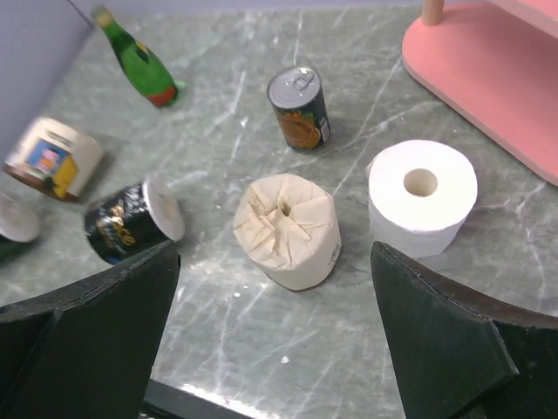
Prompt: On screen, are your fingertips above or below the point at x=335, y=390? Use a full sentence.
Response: In the image, the fingertips are above the point at x=335, y=390.

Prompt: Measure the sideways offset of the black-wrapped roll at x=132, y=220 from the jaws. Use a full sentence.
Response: The left/right gap between the gripper fingers and the black-wrapped roll at x=132, y=220 measures 19.8 centimeters left.

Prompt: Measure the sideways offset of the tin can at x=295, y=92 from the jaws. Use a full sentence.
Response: The left/right gap between the gripper fingers and the tin can at x=295, y=92 measures 1.5 centimeters right.

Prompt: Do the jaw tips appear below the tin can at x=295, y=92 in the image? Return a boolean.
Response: True.

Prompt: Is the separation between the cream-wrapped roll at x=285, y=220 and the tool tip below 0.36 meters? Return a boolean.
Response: True

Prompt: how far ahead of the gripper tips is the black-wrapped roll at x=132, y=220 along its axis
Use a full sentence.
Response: Moving straight along its axis, the tool tip reaches the level of the black-wrapped roll at x=132, y=220 after 19.3 centimeters.

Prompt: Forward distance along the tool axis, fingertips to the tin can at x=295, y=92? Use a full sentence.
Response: Depth-wise, along the approach, the tin can at x=295, y=92 lies in front of the fingers by 32.8 centimeters.

